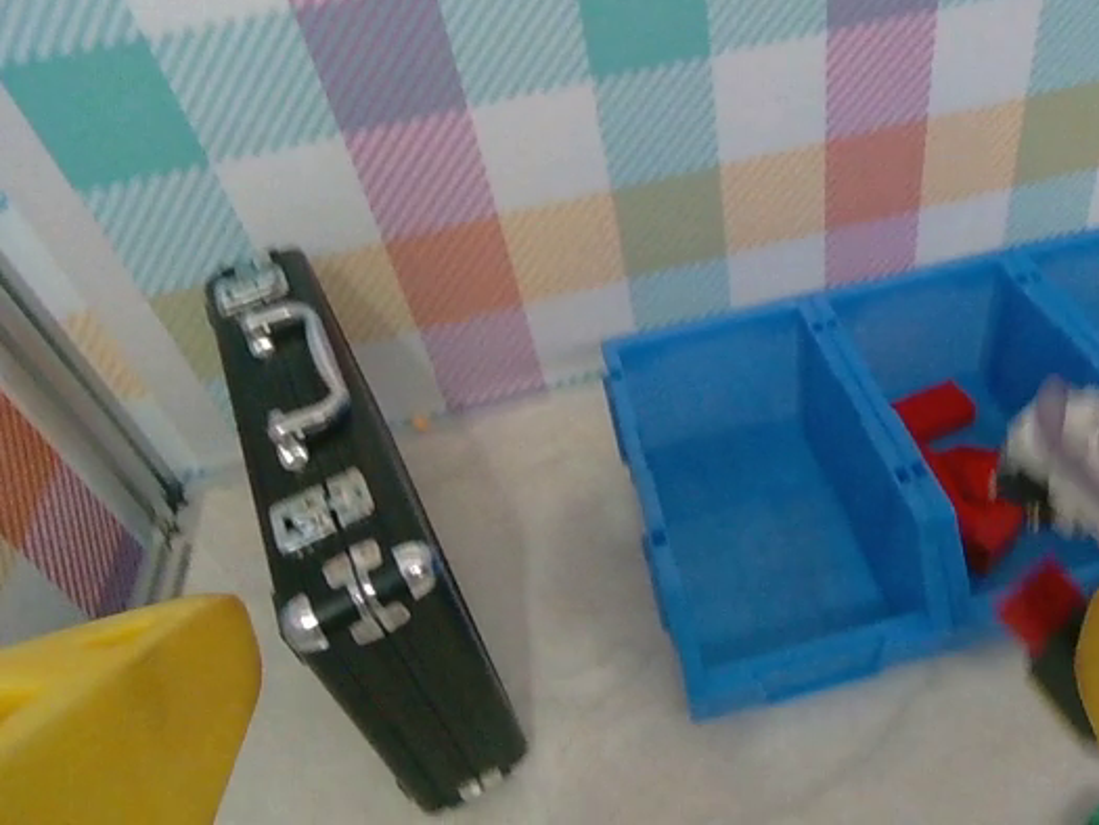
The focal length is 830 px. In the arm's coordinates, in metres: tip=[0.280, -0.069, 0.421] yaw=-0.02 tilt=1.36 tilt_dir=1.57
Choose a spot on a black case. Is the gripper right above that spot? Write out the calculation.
Black case: pixel (356, 553)
Spot straight below the gripper: below the image
Error right in the image ≈ -0.144 m
Error up in the image ≈ 0.157 m
Image right, in the arm's axes = (cos(yaw), sin(yaw)) = (cos(-0.02), sin(-0.02)) = (1.000, -0.020)
Image up, in the arm's axes = (-sin(yaw), cos(yaw)) = (0.020, 1.000)
Move = error right × image right + error up × image up = -0.144 × (1.000, -0.020) + 0.157 × (0.020, 1.000) = (-0.141, 0.160) m
New position = tip + move = (0.280, -0.069) + (-0.141, 0.160) = (0.139, 0.091) m
Length of the move = √((-0.141)² + 0.160²) = 0.213 m
Lined up (within 0.02 m)? 0.213 ≥ 0.02, so no
